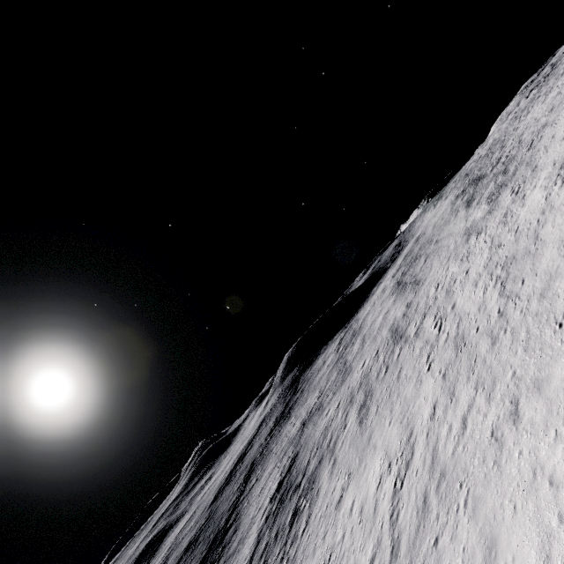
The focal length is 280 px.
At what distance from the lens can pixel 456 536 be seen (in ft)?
29.3

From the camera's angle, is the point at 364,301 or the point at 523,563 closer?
the point at 523,563

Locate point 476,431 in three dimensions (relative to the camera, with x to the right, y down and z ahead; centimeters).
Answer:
(721, 554, 1046)

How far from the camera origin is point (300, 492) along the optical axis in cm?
2830

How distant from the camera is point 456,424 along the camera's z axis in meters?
12.0

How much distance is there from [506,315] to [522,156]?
21.2 metres

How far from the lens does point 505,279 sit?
14.3 meters

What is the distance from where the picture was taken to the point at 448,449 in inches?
456

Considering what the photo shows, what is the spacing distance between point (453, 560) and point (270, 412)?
70.9 meters

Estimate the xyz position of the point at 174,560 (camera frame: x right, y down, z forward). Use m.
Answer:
(-20.28, 52.66, 53.41)

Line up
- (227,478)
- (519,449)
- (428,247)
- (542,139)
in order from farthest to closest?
(227,478) > (428,247) > (542,139) > (519,449)

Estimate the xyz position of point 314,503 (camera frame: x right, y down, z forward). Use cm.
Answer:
(272, 1873, 2383)

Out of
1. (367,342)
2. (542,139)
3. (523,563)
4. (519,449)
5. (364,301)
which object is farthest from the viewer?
(364,301)

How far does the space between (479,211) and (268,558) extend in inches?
1501

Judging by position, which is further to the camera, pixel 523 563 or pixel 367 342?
pixel 367 342

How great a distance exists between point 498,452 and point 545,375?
2.82 m

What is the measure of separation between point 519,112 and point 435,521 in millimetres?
65851

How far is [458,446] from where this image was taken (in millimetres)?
11086

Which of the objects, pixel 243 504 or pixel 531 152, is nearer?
pixel 531 152

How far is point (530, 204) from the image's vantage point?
16469mm

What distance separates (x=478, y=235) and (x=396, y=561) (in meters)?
22.0

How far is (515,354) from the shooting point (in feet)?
34.5

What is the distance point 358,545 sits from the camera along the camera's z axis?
1488cm
